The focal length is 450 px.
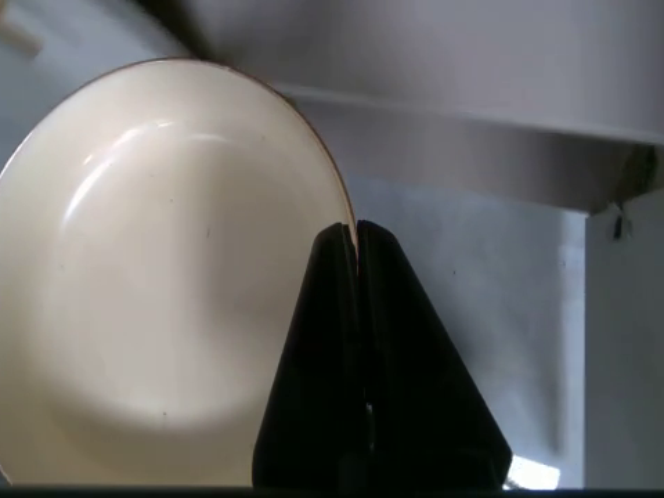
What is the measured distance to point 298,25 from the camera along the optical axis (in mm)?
421

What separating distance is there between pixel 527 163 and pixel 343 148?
0.876ft

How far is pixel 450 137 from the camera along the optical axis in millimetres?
665

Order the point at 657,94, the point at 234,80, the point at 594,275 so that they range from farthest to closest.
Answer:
the point at 594,275
the point at 657,94
the point at 234,80

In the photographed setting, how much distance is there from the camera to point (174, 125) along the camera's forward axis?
0.567 ft

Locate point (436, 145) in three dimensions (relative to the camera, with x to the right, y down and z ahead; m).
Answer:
(0.152, -0.151, 0.669)

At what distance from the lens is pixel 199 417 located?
16.3 centimetres

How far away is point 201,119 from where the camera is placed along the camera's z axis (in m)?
0.17

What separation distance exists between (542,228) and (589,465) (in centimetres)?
34.6

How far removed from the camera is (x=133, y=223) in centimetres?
17.5

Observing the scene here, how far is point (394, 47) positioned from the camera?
0.39 m

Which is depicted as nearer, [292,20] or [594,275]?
[292,20]

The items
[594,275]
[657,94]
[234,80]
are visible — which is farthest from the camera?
[594,275]

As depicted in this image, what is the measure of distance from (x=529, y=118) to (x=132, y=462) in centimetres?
35.3

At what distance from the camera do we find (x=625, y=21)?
0.36 metres

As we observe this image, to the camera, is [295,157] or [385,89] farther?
[385,89]

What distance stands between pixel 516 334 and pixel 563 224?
0.19 metres

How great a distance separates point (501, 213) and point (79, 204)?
691 mm

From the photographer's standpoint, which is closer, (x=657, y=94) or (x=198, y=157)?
(x=198, y=157)

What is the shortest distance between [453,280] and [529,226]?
0.491ft

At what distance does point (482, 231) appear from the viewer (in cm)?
76.1

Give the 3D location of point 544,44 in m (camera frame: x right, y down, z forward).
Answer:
(0.168, -0.162, 0.362)

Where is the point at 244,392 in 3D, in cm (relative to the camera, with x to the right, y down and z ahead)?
(-3.2, 5.2, 16.5)
